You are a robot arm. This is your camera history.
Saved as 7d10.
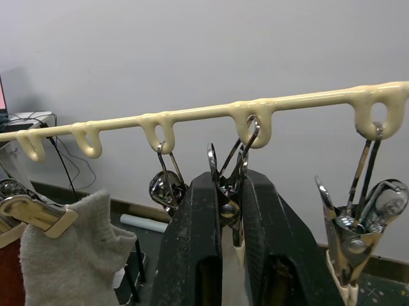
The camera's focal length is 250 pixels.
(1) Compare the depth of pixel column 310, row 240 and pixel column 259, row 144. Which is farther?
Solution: pixel column 259, row 144
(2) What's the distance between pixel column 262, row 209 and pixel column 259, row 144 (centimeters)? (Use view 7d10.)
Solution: around 2.9 centimetres
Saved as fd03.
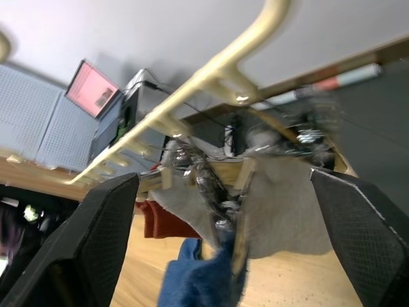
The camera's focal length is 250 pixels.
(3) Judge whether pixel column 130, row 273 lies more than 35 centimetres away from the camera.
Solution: yes
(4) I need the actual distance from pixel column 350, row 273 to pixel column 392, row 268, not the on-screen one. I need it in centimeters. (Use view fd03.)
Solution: around 1.9 centimetres
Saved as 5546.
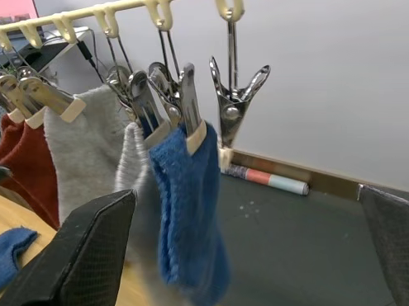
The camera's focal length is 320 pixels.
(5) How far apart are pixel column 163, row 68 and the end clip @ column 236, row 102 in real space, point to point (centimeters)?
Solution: around 5.1 centimetres
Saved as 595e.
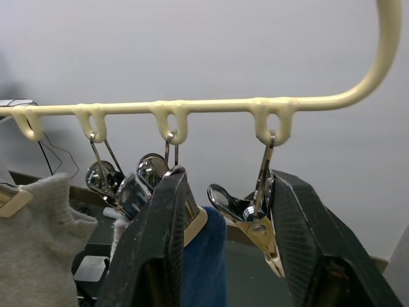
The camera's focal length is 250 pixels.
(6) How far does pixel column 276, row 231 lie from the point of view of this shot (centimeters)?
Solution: around 8.9 centimetres
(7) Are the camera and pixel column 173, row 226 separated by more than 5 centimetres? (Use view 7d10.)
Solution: yes
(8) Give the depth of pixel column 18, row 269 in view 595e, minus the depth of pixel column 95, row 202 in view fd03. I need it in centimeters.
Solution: 11.6 centimetres
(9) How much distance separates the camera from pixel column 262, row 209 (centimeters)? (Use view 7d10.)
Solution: around 7.2 centimetres
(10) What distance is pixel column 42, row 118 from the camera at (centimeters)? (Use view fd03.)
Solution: around 151.5 centimetres
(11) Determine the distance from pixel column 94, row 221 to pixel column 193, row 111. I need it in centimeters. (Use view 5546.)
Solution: around 12.2 centimetres
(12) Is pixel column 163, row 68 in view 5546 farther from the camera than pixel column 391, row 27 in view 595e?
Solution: yes
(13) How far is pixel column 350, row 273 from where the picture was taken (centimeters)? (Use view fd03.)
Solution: around 7.9 centimetres
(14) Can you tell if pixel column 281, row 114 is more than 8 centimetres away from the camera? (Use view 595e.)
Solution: yes
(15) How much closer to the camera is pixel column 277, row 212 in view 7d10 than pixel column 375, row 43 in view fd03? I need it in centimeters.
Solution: 85.3 centimetres
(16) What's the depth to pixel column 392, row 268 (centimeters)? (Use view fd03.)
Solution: around 6.2 centimetres
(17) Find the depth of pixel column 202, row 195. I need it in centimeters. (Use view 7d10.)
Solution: around 7.9 centimetres
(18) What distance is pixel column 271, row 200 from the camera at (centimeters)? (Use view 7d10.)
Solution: around 7.7 centimetres
